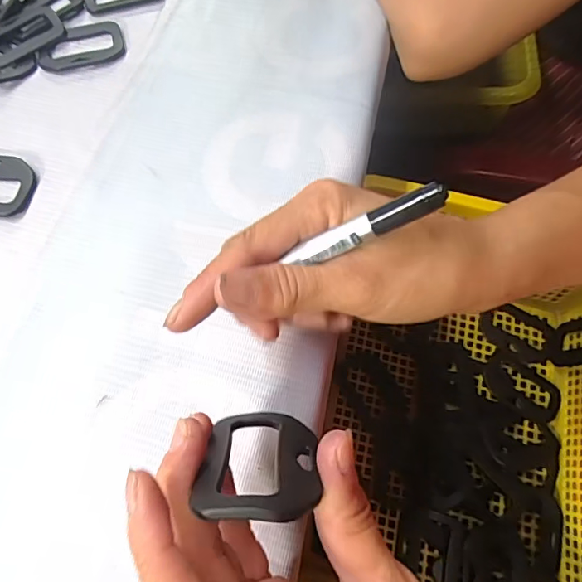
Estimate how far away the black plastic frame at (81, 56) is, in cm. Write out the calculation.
Endpoints: (37, 58), (124, 41)
Real size ≈ 6.5 cm
Size in pixels = √((124 - 37)² + (58 - 41)²) = 89 px
Focal length ≈ 470 px
Distance from the camera = focal length · real size / size in pixels = 470 · 6.5 / 89 = 34.3 cm
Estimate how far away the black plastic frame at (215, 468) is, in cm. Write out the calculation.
Endpoints: (191, 486), (322, 486)
Real size ≈ 4.7 cm
Size in pixels = 322 - 191 = 131 px
Distance from the camera = focal length · real size / size in pixels = 470 · 4.7 / 131 = 16.9 cm
